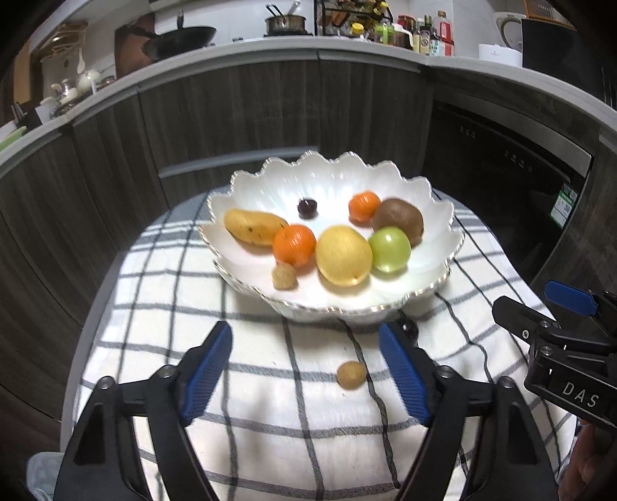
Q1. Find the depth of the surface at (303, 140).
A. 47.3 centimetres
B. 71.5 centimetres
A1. B.

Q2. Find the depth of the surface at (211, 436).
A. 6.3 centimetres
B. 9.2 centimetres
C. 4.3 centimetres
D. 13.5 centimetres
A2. D.

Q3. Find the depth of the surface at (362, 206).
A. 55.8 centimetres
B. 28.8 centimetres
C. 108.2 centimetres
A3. B.

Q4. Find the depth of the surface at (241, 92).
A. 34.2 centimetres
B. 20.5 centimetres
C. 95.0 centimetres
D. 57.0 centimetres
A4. D.

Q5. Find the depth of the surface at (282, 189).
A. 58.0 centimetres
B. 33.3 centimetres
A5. B.

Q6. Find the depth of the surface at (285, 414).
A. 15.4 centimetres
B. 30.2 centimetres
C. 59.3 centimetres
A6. A.

